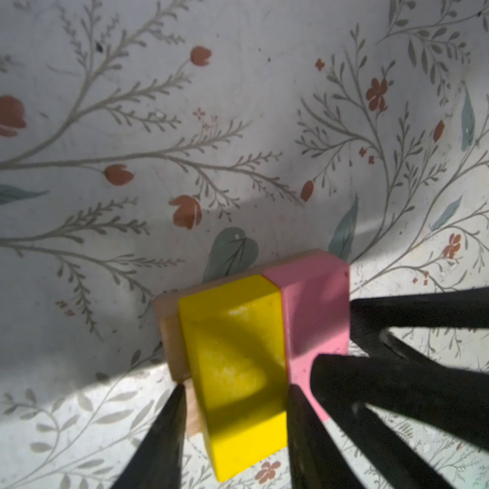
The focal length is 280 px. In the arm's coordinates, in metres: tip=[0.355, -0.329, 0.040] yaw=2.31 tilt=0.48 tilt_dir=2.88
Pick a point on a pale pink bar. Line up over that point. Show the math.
Pale pink bar: at (313, 280)
Going straight down, the gripper lands at: (233, 404)
Error right in the picture: about 0.026 m
Error up in the picture: about 0.039 m
Picture right, in the arm's axes = (cos(yaw), sin(yaw)) = (cos(2.31), sin(2.31)) = (-0.674, 0.739)
Picture up, in the arm's axes = (-sin(yaw), cos(yaw)) = (-0.739, -0.674)
Move = error right * picture right + error up * picture up = 0.026 * (-0.674, 0.739) + 0.039 * (-0.739, -0.674) = (-0.046, -0.007) m
New position = tip + move = (0.355, -0.329) + (-0.046, -0.007) = (0.309, -0.336) m
Distance to move = sqrt((-0.046)^2 + (-0.007)^2) = 0.047 m
Lined up before the move (within 0.02 m)? 0.047 >= 0.02, so no
